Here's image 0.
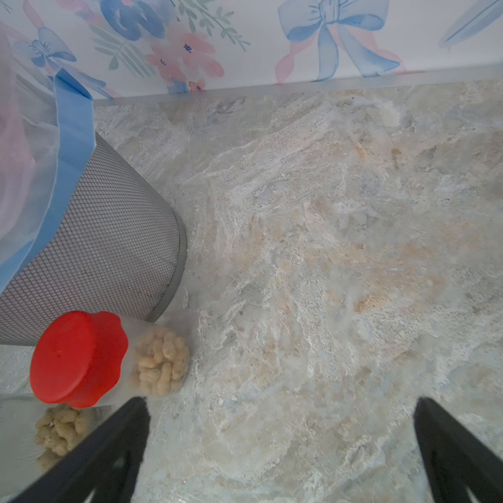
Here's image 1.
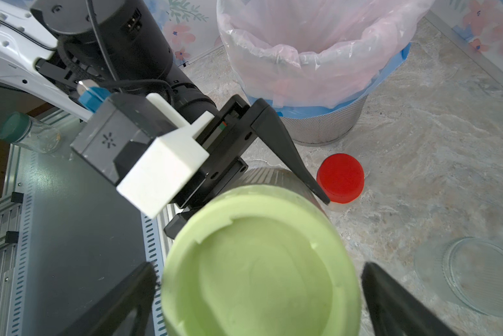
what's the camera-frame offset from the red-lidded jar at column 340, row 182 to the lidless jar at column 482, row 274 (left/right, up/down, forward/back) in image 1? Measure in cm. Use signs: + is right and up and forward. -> [+14.3, -9.1, -7.3]
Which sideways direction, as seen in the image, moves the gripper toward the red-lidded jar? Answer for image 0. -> left
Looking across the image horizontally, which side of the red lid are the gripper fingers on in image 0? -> right
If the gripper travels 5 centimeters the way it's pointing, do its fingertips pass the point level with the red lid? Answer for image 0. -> no
